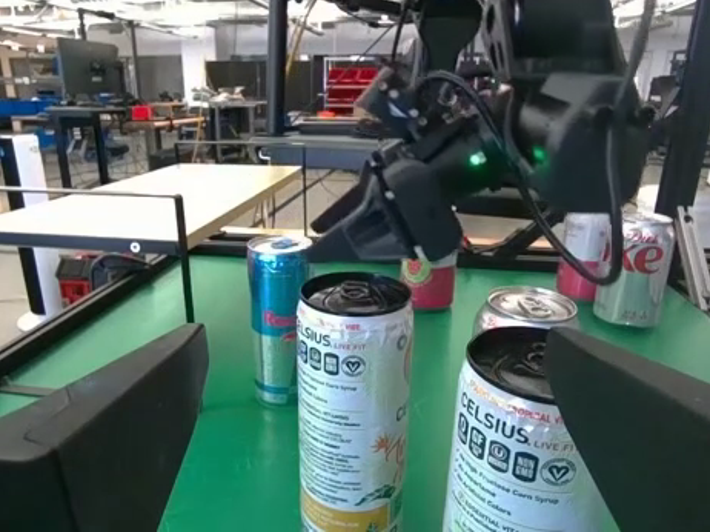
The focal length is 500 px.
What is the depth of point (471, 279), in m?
0.702
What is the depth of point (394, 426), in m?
0.238
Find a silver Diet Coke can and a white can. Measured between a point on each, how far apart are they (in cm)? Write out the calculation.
Silver Diet Coke can: at (630, 299), depth ≈ 55.5 cm
White can: at (354, 306), depth ≈ 22.4 cm
Difference across the image ≈ 32.6 cm
Depth difference = 55.5 − 22.4 = 33.1 cm
Straight-line distance = √(difference across the image² + depth difference²) = √(32.6² + 33.1²) = 46.5 cm
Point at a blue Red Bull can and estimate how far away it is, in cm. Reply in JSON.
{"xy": [275, 252], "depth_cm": 36.2}
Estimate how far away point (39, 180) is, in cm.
237.5
